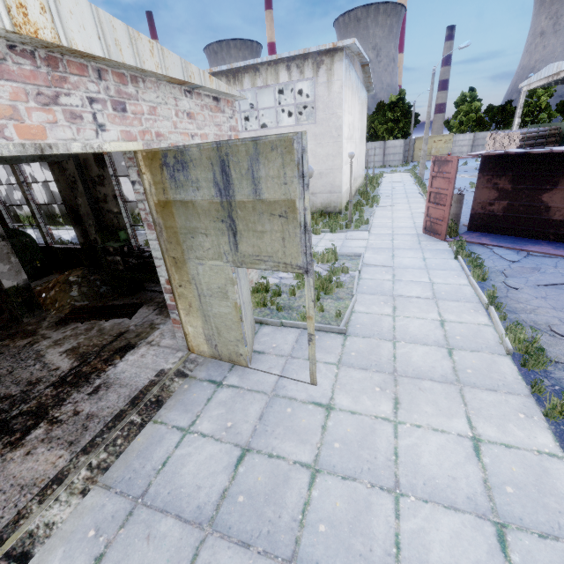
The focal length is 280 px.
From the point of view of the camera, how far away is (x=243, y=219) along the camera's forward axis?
13.1 ft

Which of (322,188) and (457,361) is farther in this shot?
(322,188)

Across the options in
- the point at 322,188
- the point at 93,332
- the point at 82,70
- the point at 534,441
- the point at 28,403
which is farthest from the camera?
the point at 322,188

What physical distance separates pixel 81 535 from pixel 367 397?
4102mm

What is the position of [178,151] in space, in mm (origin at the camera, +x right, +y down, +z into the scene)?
(-1457, -1842, 3969)

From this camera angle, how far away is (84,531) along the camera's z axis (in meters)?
3.26

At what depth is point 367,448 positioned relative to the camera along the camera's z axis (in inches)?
153

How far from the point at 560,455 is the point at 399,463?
2.02 m

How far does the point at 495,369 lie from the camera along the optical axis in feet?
16.3

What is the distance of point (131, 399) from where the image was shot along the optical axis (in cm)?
489

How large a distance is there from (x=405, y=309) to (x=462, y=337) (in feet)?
4.51

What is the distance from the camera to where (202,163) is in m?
3.90

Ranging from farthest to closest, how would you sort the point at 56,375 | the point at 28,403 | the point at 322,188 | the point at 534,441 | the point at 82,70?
the point at 322,188 > the point at 56,375 > the point at 28,403 > the point at 534,441 > the point at 82,70

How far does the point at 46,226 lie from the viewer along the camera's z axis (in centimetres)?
1094

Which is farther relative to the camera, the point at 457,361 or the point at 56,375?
the point at 56,375

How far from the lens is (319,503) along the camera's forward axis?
3.32 metres

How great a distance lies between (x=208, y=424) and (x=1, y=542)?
2.45 metres

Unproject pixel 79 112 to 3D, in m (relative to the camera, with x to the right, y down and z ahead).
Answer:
(-2.50, -2.10, 3.49)

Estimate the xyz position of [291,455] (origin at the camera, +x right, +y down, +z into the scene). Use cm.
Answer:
(13, 238, 388)

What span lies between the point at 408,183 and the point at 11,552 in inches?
1166

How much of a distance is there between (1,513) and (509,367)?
25.3 feet

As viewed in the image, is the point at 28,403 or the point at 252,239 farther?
the point at 28,403

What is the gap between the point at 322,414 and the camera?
14.5ft
